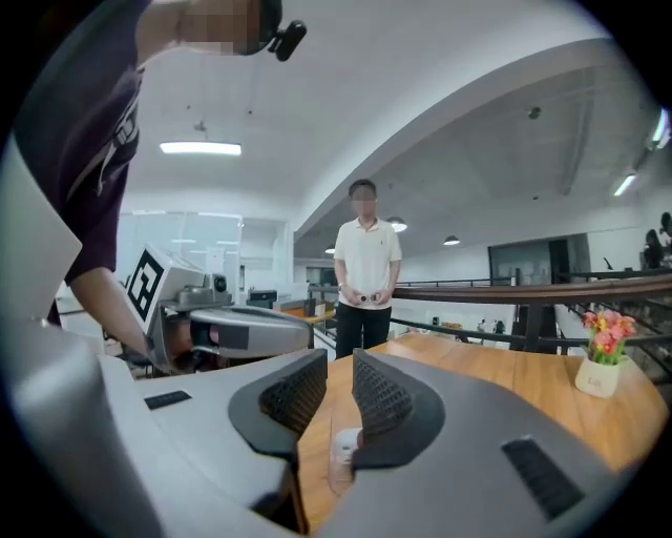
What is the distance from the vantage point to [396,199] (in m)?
4.443

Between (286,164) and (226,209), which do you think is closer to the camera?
(226,209)

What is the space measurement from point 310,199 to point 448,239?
15.111 feet

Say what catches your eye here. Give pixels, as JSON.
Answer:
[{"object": "remote", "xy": [343, 449]}]

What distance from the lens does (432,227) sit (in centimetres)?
596.7

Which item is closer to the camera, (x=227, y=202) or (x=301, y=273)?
(x=227, y=202)

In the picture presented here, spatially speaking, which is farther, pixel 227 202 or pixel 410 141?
pixel 227 202

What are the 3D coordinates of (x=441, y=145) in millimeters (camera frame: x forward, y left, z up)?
(2320, -2009, 2415)

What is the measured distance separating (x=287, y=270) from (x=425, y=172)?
12.892 ft

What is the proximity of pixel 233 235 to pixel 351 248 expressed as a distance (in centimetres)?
277.7

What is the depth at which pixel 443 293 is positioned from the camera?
2.480ft

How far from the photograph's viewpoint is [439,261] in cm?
609.9

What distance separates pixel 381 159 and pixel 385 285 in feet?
3.896

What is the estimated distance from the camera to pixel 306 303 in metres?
1.376

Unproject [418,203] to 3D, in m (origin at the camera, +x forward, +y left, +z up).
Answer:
(4.570, -2.552, 2.106)

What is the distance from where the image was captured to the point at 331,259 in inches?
273.95

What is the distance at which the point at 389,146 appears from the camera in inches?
45.57

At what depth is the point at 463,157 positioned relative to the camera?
8.068ft
